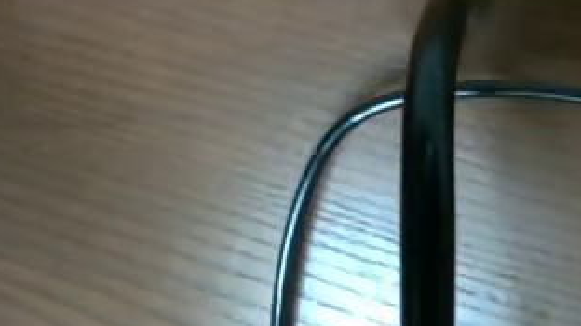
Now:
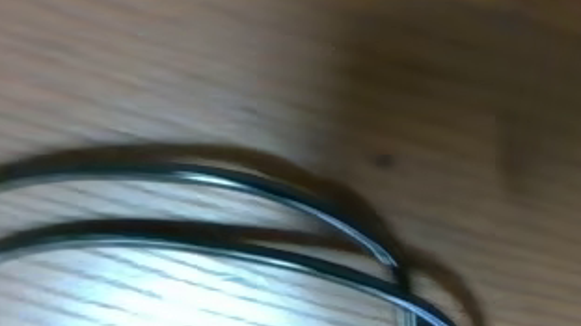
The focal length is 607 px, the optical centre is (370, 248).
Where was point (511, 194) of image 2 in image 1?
out of view
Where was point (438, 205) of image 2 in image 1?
out of view
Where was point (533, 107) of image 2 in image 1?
out of view
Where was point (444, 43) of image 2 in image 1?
out of view
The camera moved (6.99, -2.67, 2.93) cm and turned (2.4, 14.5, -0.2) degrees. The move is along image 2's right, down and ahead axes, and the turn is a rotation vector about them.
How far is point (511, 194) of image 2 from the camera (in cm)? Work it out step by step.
Match in image 1: out of view, so can't triangulate
Depth ≈ 13.8 cm
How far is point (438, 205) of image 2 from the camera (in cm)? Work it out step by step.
Match in image 1: out of view, so can't triangulate
Depth ≈ 13.8 cm
